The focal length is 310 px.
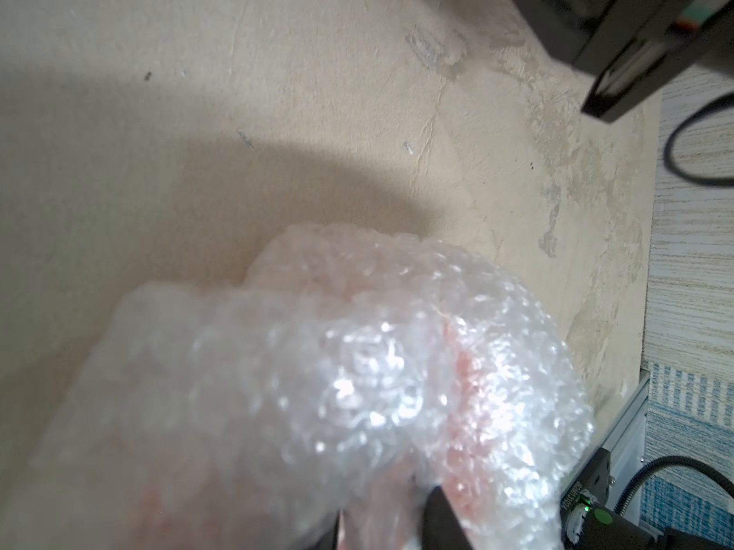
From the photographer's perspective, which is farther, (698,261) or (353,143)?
(698,261)

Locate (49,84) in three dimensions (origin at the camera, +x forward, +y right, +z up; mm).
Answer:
(79, -79, 45)

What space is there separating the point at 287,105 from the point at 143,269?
6.9cm

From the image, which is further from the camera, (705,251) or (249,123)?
(705,251)

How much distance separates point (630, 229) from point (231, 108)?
0.46m

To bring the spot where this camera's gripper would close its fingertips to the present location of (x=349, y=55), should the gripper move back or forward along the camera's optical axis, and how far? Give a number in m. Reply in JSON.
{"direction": "forward", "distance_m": 0.025}

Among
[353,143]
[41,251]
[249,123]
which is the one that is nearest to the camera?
[41,251]

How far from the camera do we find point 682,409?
0.48 meters

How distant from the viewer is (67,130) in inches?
3.23

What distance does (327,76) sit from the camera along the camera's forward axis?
11.8 cm

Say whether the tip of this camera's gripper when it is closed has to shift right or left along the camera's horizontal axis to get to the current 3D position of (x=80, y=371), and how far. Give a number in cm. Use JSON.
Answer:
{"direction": "left", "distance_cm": 8.4}

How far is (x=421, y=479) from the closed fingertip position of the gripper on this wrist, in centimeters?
1.9

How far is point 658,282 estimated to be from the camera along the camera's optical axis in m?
0.47

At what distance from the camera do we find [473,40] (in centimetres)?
16.1

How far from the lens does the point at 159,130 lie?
0.303 ft

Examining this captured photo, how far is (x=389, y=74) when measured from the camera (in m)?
0.13

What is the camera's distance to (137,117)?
8.9cm

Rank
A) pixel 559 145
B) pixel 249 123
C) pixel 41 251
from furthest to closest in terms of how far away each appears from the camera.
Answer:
pixel 559 145 → pixel 249 123 → pixel 41 251

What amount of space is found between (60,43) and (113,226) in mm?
43

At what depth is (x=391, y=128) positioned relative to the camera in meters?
0.14

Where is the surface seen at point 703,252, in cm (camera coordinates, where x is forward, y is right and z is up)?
(42.2, 48.8, 3.1)

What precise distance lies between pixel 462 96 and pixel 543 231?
5.13 inches

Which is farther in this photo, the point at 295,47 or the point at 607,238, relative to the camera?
the point at 607,238

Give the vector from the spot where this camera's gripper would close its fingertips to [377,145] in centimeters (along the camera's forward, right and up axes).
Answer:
(3.9, 0.0, 10.2)

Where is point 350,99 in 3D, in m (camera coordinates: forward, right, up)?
(0.125, -0.007, 0.067)

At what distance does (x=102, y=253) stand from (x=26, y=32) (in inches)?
2.02
